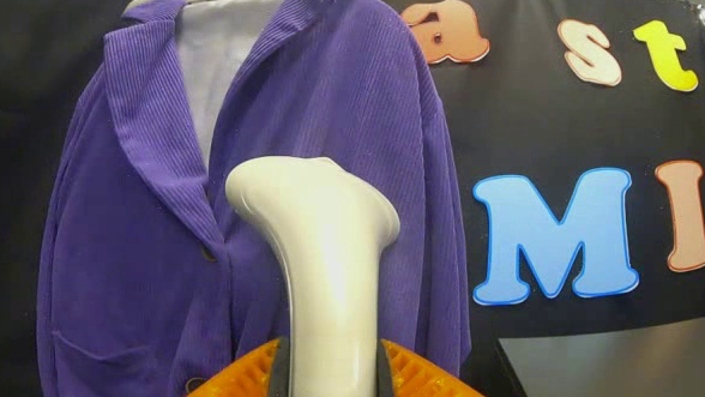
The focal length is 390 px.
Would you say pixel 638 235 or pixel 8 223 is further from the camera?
pixel 638 235

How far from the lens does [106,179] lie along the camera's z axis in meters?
0.284

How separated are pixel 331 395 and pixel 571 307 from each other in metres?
0.770

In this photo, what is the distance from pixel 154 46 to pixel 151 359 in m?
0.304

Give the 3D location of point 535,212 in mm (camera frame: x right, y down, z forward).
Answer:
(390, 40, 776)

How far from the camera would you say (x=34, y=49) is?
61.8cm

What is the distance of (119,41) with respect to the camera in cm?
27.5

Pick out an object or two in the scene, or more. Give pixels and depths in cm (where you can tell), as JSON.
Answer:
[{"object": "grey cabinet", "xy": [676, 385]}, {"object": "purple corduroy jacket", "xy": [246, 230]}, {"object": "garment steamer", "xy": [327, 288], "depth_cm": 14.0}]

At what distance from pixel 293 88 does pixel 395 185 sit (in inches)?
4.52

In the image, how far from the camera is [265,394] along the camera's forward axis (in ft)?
0.340

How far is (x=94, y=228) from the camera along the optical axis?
0.283 m

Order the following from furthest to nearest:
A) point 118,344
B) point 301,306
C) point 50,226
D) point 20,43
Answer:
point 20,43, point 50,226, point 118,344, point 301,306

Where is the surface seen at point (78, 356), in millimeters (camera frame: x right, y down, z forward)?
(-233, 165, 254)

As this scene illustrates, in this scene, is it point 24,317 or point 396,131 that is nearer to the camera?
point 396,131

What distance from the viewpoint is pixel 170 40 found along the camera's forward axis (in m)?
0.316

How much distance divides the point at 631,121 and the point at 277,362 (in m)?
0.995

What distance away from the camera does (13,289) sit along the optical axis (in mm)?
568

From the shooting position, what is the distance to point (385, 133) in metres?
0.274
